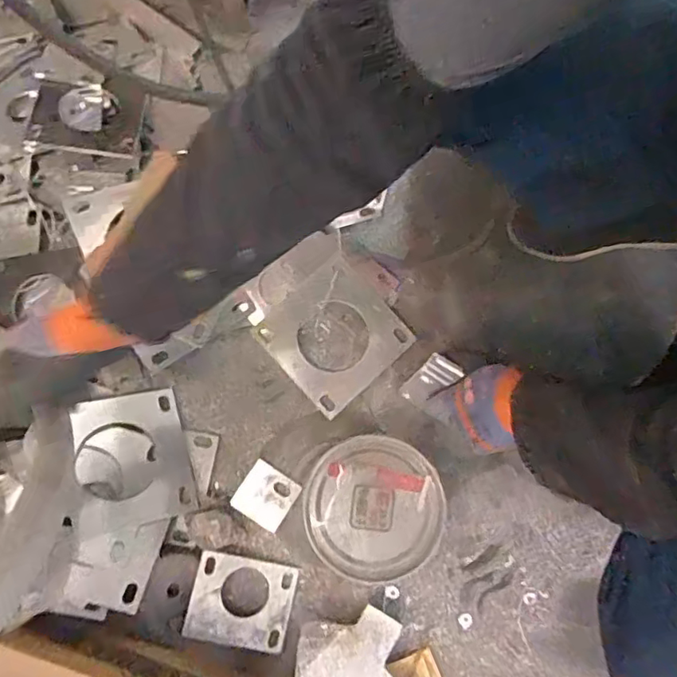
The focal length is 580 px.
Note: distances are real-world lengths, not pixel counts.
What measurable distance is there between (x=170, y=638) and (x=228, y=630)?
68 mm

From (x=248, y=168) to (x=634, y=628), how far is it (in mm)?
460

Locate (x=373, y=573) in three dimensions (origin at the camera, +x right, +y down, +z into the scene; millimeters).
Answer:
(40, 268, 658)

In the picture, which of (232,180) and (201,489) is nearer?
(232,180)

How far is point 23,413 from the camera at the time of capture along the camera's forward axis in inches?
27.21

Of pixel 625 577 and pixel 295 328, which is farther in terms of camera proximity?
pixel 295 328

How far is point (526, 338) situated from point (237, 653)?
54.6 cm

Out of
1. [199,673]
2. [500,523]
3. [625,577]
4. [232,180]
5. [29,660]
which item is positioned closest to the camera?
[232,180]

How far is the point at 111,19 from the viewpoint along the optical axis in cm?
86.6

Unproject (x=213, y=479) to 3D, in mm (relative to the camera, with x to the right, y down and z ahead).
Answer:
(-161, 180, 739)

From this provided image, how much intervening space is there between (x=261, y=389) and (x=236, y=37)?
526 millimetres

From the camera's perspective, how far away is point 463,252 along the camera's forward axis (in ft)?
2.626

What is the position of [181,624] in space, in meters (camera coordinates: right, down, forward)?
(-0.189, 0.343, 0.692)

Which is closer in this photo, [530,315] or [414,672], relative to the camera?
[414,672]

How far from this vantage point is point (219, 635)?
69.4 centimetres

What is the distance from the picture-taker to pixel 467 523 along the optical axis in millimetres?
741

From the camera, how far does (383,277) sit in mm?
793

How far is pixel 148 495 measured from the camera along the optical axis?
710mm

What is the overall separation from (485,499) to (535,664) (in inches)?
8.07

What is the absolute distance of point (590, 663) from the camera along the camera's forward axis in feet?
2.336

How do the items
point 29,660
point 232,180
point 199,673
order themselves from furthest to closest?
1. point 199,673
2. point 29,660
3. point 232,180

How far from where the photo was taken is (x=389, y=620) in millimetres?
683

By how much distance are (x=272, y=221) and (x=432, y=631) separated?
0.562 metres
